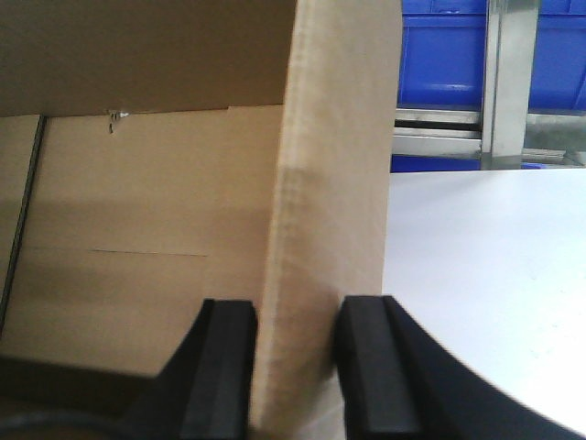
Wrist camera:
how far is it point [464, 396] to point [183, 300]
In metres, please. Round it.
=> 0.32 m
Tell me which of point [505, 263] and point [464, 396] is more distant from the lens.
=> point [505, 263]
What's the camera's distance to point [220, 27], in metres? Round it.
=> 0.27 m
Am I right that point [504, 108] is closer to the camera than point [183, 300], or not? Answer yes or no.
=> no
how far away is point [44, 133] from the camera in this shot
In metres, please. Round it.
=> 0.45 m
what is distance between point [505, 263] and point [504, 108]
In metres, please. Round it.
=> 0.22 m
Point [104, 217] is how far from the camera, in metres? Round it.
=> 0.40 m
